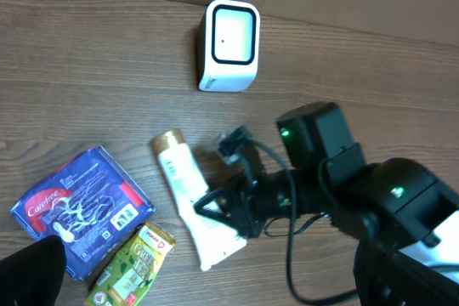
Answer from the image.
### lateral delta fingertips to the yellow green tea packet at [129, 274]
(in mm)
Left: 100 mm.

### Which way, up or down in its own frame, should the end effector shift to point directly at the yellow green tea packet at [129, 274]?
Down.

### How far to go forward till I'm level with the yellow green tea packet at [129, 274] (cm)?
About 18.5 cm.

